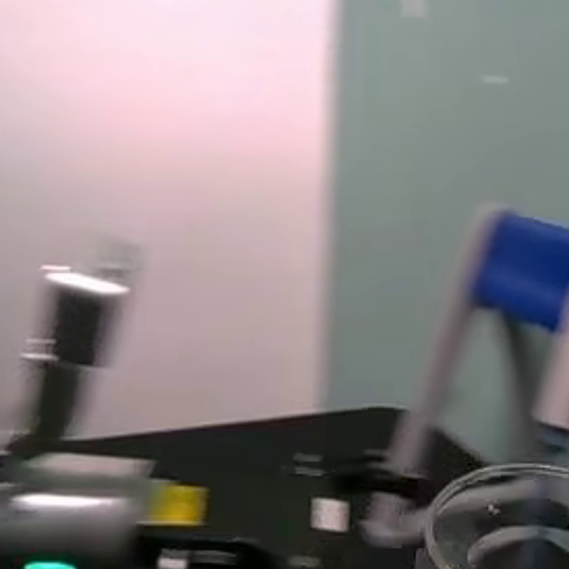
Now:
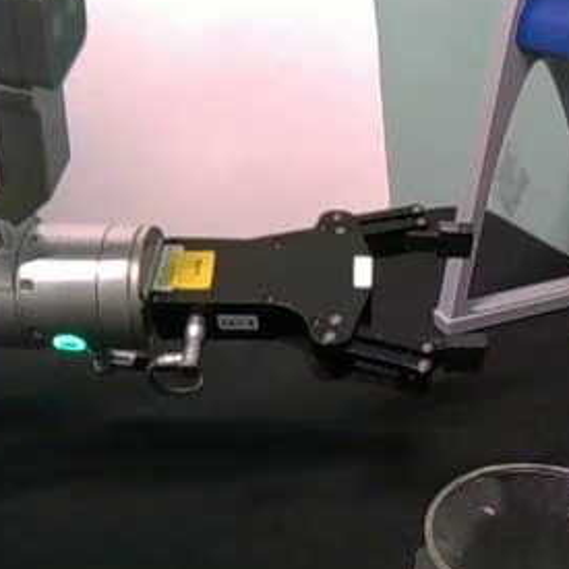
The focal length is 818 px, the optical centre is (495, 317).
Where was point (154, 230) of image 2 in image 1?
[148, 467]
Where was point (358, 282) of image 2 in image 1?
[325, 524]
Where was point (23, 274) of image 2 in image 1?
[25, 505]
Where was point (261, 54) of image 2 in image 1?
[215, 249]
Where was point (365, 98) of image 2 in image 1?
[308, 295]
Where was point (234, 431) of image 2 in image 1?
out of view
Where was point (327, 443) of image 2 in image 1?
out of view
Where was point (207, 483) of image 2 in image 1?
out of view
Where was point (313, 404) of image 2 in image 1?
out of view
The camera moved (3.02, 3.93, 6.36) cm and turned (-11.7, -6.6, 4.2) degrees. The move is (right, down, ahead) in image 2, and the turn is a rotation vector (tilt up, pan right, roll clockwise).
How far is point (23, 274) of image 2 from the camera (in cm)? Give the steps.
Same point in image 1: (25, 505)
Lens distortion: small
Corrected for the turn = (25, 505) rotated by (11.7, 6.6, -4.2) degrees = (162, 357)
Disparity in x = 162 - 23 = 139 px
Pixels from centre = 162 - 495 = -333 px
Depth = (focal length × move right - pixels from centre × move ahead) / disparity = (818 × 3.02 - (-333) × 6.36) / 139 = (2470.36 - (-2117.88)) / 139 = 4588.24 / 139 = 33.0 cm
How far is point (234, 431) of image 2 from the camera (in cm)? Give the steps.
Same point in image 1: out of view, so can't triangulate
Depth ≈ 48.5 cm
